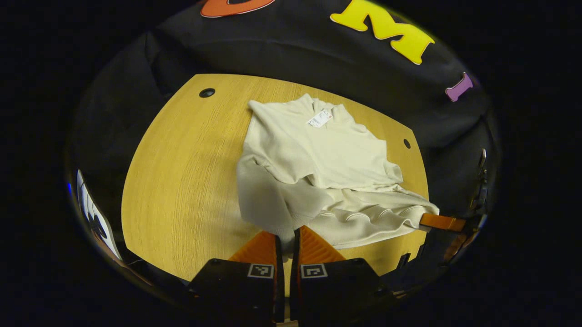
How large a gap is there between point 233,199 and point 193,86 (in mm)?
408

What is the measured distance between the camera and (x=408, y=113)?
43.0 centimetres

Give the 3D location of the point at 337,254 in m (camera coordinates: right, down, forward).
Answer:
(0.032, 0.066, 0.077)

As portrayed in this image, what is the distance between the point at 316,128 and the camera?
0.931 ft

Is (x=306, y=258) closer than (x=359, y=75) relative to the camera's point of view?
Yes

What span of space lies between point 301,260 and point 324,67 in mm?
520

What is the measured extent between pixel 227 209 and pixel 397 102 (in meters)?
0.667

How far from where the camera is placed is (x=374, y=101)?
16.89 inches

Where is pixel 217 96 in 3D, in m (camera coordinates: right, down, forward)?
(-0.188, -0.207, 0.300)

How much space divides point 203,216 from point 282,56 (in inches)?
20.14

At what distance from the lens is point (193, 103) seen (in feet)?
0.914

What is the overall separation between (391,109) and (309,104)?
40.0cm

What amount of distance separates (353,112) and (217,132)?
36.1 cm

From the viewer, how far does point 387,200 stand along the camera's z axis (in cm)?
23.9

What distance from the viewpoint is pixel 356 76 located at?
1.175 ft

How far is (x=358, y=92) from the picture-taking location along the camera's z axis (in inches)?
16.18

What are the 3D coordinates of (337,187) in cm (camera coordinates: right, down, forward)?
(7.9, 4.0, 23.5)

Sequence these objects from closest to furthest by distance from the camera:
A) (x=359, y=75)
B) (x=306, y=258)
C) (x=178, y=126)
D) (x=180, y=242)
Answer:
(x=306, y=258)
(x=180, y=242)
(x=178, y=126)
(x=359, y=75)

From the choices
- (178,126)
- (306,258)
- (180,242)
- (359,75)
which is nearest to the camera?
(306,258)

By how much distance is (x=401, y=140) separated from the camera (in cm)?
38.4

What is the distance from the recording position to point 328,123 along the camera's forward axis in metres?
0.296

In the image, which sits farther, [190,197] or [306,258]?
[190,197]
